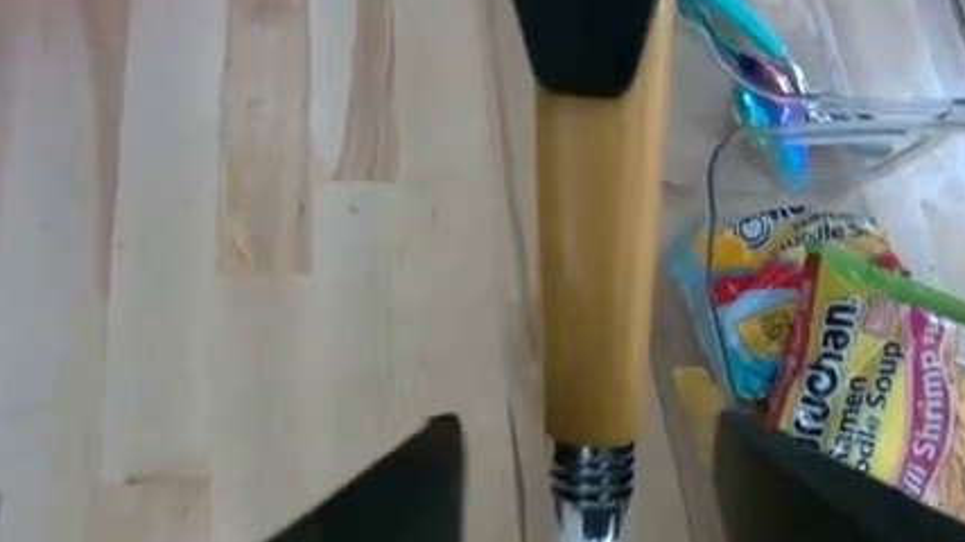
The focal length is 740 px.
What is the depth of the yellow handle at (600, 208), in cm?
9.3
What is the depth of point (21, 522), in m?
0.287
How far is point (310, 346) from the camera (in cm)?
33.4
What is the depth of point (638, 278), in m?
0.095
